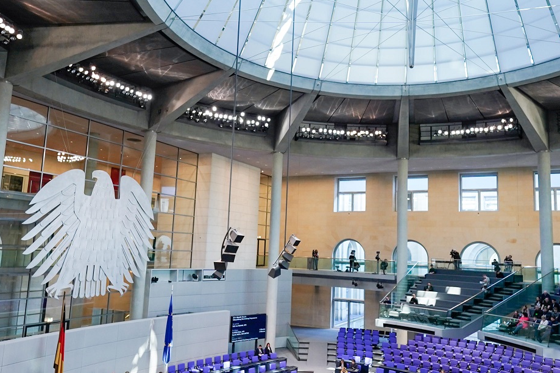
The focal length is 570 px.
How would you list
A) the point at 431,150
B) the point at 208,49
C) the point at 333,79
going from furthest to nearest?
the point at 431,150, the point at 333,79, the point at 208,49

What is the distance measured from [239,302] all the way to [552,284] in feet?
45.9

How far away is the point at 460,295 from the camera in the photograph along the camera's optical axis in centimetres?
2400

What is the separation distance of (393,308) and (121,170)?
1258cm

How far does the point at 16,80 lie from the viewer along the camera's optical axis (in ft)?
54.7

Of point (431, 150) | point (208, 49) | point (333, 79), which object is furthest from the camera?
point (431, 150)

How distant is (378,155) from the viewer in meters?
27.4

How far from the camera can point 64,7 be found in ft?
49.4

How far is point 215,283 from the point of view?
85.7 feet

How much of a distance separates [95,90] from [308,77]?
7.91 m

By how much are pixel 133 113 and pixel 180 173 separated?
4.95 metres

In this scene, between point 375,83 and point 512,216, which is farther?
point 512,216

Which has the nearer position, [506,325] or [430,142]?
[506,325]

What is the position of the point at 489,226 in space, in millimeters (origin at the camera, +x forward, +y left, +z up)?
(29760, -11143, -2118)

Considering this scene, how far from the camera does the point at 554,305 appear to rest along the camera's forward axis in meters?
20.7

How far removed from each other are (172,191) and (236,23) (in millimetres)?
9241

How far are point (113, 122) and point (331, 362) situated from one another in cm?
1384

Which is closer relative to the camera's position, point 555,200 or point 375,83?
point 375,83

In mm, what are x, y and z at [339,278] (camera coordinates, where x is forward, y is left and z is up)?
(28533, -3056, -4642)

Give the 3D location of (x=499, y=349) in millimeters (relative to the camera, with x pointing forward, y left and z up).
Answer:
(19279, -7606, -5613)

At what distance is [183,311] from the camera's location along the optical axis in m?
24.7

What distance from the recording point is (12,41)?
53.3ft

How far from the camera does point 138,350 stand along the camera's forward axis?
21341 mm
